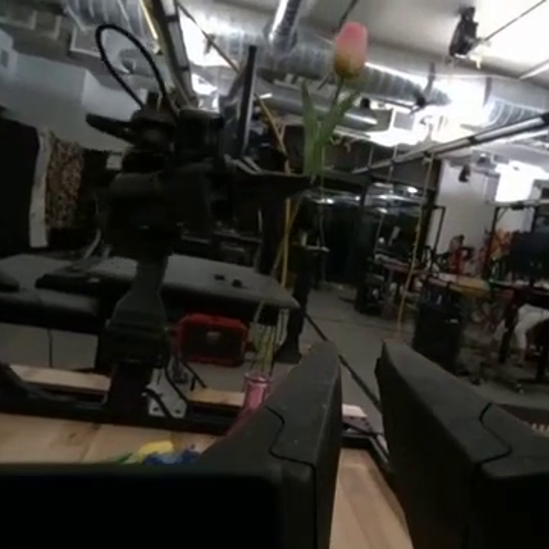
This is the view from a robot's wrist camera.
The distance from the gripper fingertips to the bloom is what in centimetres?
roughly 42.7 cm
